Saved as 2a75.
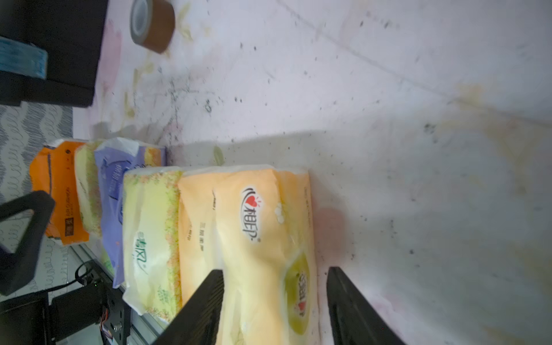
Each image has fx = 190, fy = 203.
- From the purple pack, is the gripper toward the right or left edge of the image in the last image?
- Right.
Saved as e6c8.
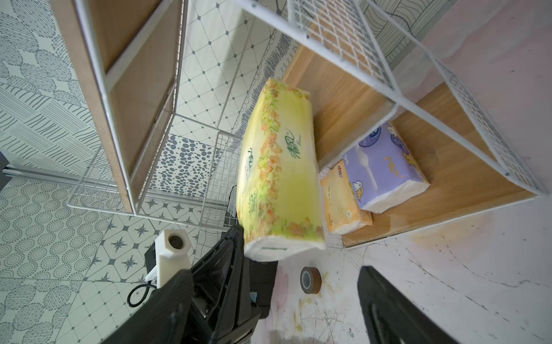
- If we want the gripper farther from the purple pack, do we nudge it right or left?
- Left.
